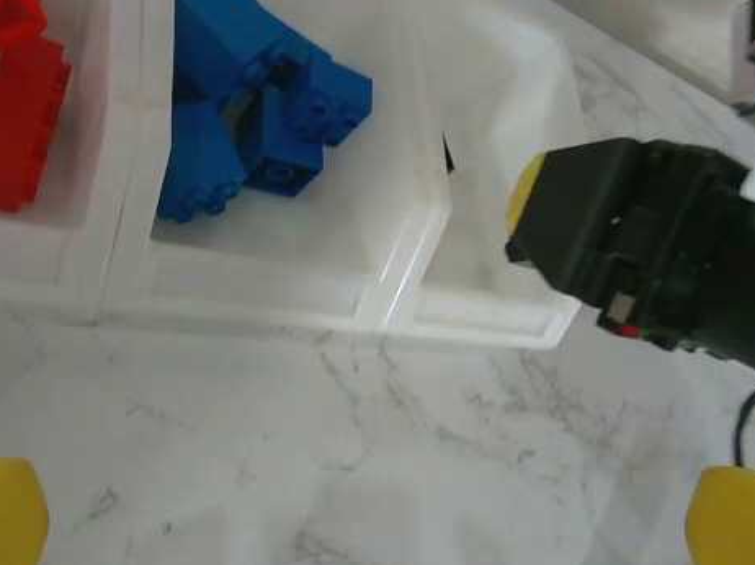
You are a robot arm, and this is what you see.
Measured horizontally, which side edge of the photo is a longer distance from the blue lego near (206, 173): right or left? right
Which way in the image would the blue brick near (326, 97) need to slide to cover the blue lego near (206, 173), right or left? left
